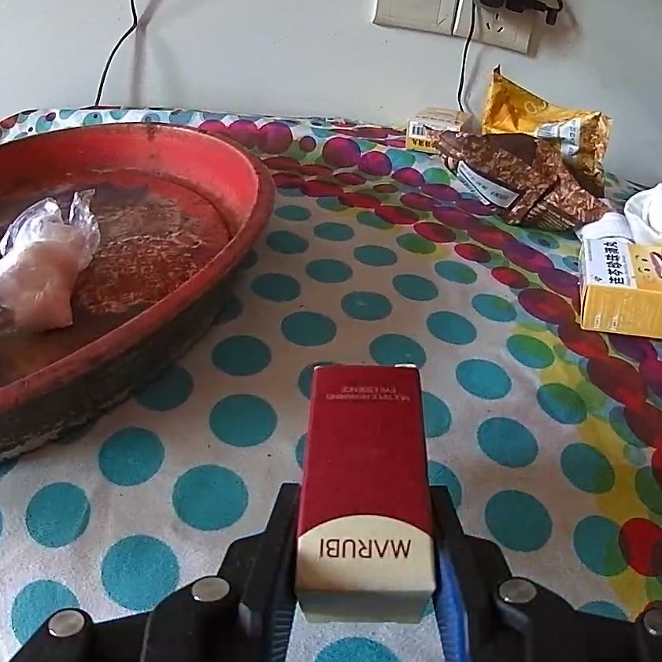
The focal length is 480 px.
Taking the red MARUBI box at (365, 479) as reference, the gold bag at (545, 125) appears on the right side in the photo.
The horizontal direction the red round tray at (183, 157) must move in the image to reach the red MARUBI box at (365, 479) is right.
toward the gold bag at (545, 125), the camera-relative depth direction for the red MARUBI box at (365, 479): farther
Pushing the wall socket to the red MARUBI box at (365, 479) moves it, in depth from the camera, closer
